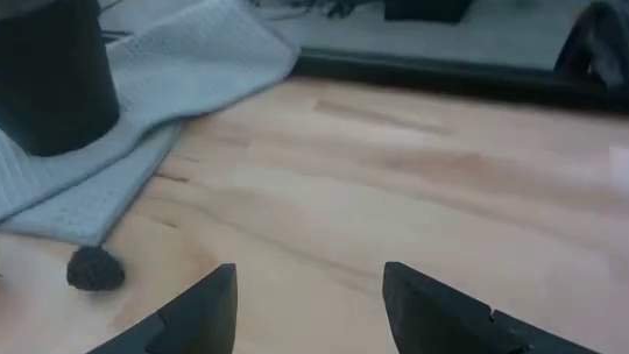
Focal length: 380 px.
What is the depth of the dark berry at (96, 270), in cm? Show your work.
True span ≈ 2.1 cm
Edges: (96, 247), (96, 290)
Apparent span = 290 - 247 = 43 px
Depth = focal length · true span / apparent span = 380 · 2.1 / 43 = 18.6 cm
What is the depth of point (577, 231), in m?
0.187
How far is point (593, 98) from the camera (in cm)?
25.2
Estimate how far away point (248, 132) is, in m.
0.278
